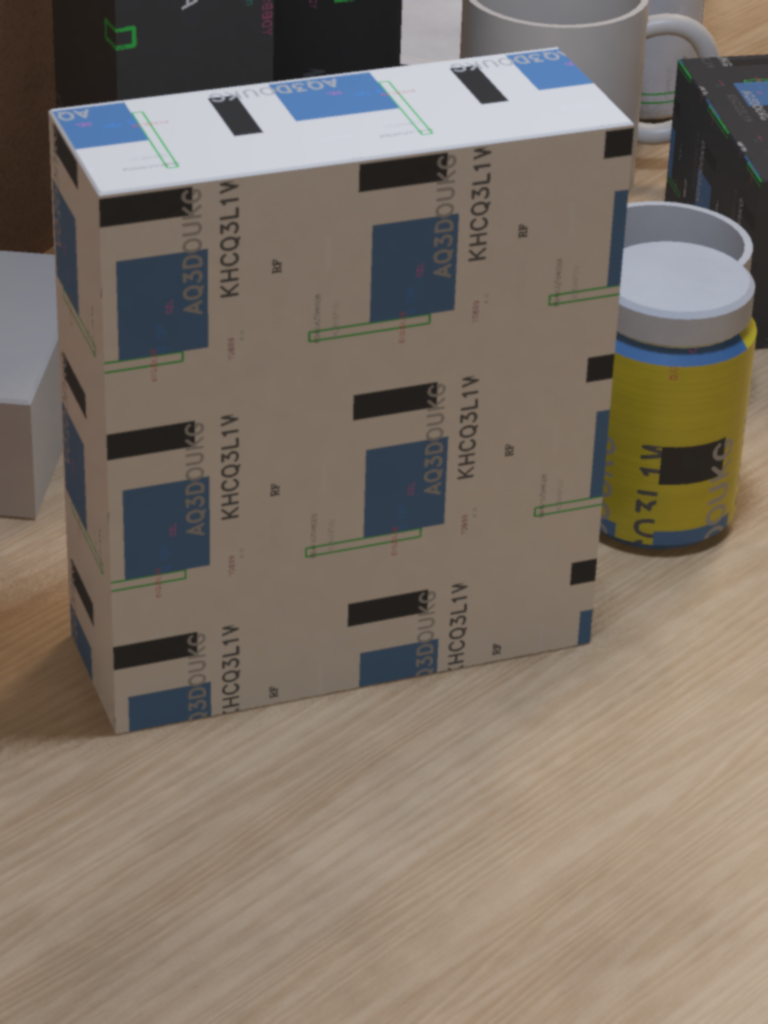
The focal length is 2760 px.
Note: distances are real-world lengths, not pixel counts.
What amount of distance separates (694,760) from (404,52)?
1.893ft

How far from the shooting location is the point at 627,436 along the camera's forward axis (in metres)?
1.007

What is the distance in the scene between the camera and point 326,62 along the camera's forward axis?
1.221 meters

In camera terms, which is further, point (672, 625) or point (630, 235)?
point (630, 235)

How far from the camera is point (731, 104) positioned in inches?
46.48

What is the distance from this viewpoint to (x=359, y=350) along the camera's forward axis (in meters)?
0.883

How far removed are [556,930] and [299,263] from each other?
222 millimetres

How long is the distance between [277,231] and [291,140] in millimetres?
30

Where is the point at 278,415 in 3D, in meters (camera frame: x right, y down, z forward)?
(-0.034, -0.031, 0.885)

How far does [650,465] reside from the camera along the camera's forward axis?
1.009 metres

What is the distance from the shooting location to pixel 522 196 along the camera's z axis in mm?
873

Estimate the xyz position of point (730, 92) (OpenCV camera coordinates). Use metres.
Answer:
(0.150, -0.181, 1.191)

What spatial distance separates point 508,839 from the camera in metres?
0.893

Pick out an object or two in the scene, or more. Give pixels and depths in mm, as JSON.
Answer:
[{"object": "box", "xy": [334, 377], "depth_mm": 885}]

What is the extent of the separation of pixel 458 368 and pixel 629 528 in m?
0.153

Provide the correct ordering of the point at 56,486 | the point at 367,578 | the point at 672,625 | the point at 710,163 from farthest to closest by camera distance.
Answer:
1. the point at 710,163
2. the point at 56,486
3. the point at 672,625
4. the point at 367,578

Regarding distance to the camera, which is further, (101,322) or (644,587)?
(644,587)

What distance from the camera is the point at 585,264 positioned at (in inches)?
35.24
